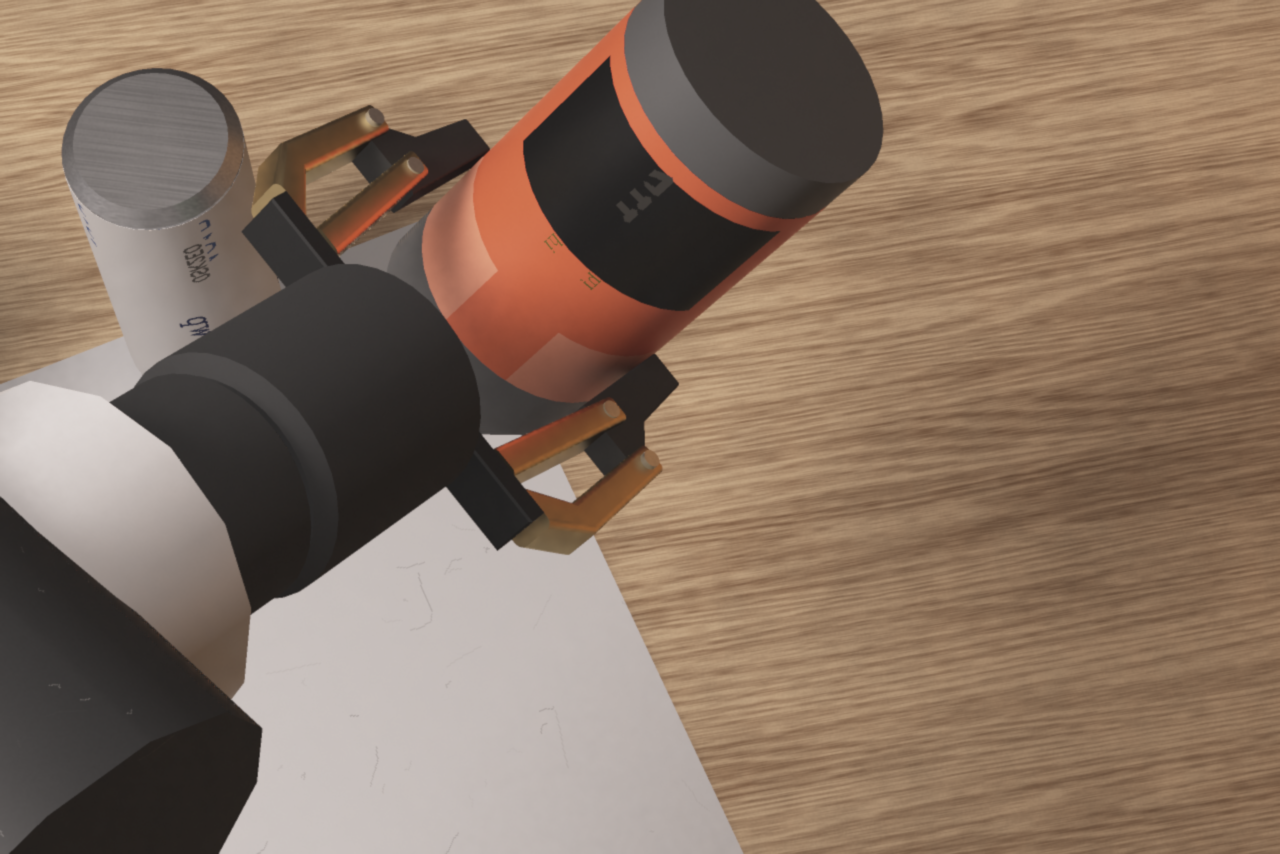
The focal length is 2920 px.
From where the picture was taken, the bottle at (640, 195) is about 662 mm away.
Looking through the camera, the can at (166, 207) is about 838 mm away.
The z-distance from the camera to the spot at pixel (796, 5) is 686 mm.
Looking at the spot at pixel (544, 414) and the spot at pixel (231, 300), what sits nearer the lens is the spot at pixel (544, 414).
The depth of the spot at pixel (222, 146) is 846 mm.
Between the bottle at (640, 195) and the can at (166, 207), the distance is 223 mm.
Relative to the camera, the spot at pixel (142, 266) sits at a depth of 864 mm.
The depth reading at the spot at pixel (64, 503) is 535 mm.
